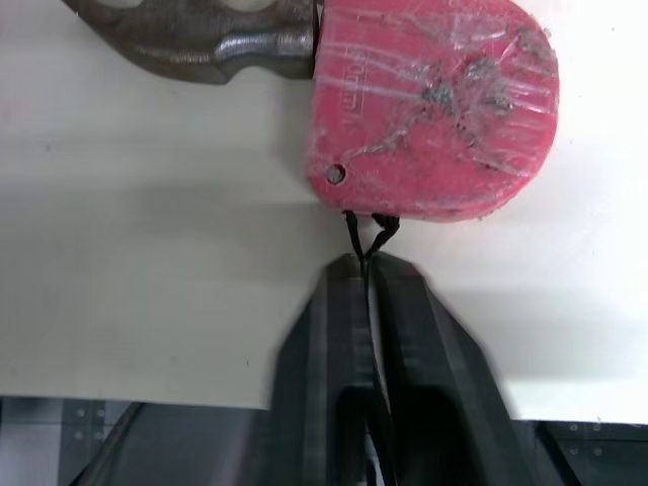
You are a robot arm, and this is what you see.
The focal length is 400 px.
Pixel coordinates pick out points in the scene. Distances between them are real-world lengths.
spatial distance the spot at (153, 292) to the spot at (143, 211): 0.023 metres.
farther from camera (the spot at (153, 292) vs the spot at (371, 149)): The spot at (153, 292).
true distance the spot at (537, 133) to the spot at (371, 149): 0.037 metres.
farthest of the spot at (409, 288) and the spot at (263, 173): The spot at (263, 173).
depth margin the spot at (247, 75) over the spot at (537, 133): 0.022 metres.
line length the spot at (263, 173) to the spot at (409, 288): 0.053 metres.
